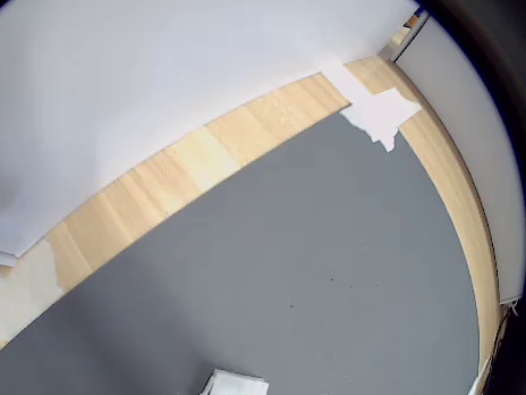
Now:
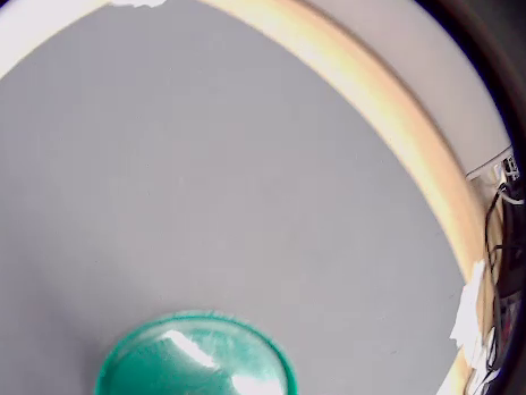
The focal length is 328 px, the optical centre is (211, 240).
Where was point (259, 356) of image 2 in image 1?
out of view
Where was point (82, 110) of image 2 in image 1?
[368, 304]
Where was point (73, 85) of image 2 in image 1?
[357, 265]
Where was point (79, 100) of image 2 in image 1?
[365, 290]
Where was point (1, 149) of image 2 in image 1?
[279, 329]
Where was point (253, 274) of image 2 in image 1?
out of view
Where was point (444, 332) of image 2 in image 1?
out of view
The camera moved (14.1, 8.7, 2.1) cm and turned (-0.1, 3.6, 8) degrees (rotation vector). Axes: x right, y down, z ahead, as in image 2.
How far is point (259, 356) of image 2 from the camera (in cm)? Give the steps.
In image 1: out of view, so can't triangulate
Estimated depth ≈ 12.0 cm
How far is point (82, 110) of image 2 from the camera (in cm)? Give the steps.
In image 1: (368, 304)
Lens distortion: too large to triangulate
Estimated depth ≈ 13.3 cm
